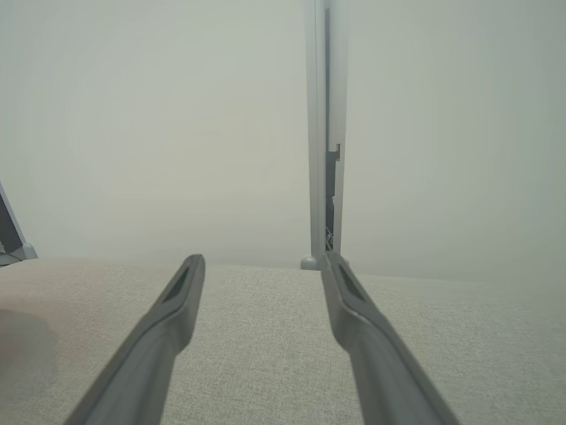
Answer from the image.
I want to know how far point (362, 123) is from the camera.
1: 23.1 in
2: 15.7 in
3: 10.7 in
1
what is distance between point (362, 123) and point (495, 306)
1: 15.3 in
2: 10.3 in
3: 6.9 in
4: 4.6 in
1
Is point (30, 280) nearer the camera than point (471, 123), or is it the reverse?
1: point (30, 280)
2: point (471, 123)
1
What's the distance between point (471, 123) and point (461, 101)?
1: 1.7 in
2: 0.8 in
1
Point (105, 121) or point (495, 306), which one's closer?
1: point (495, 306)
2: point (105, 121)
1
